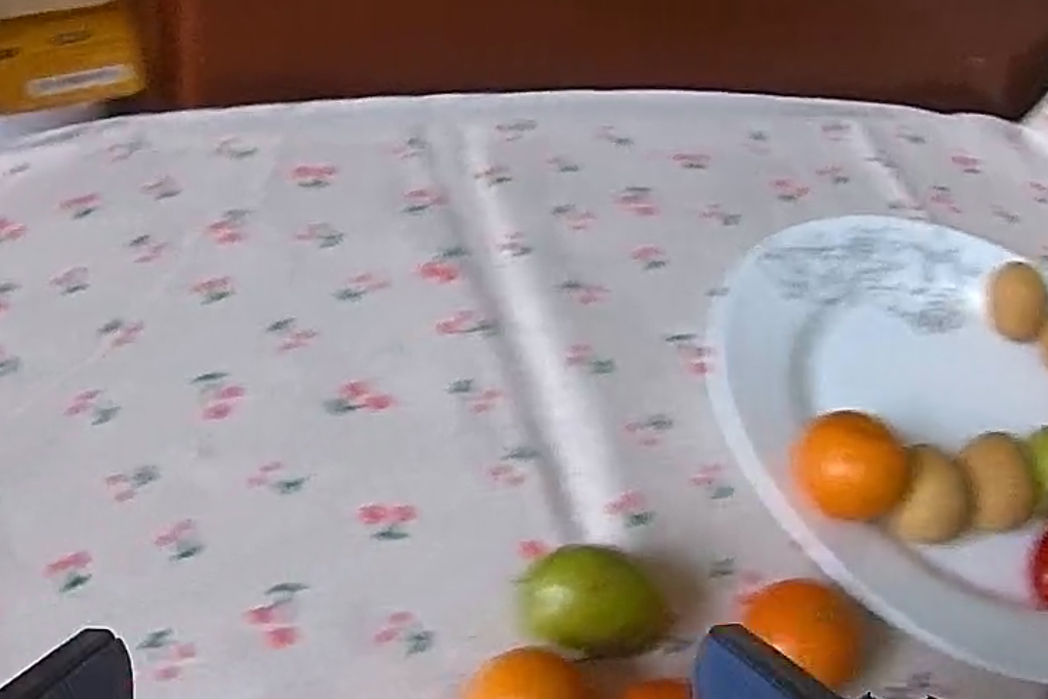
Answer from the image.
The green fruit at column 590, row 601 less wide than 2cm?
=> No
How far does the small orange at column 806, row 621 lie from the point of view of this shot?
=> From the viewpoint of this photo, the small orange at column 806, row 621 is 23.9cm away.
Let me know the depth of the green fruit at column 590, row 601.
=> The camera sees the green fruit at column 590, row 601 at a depth of 24.4cm.
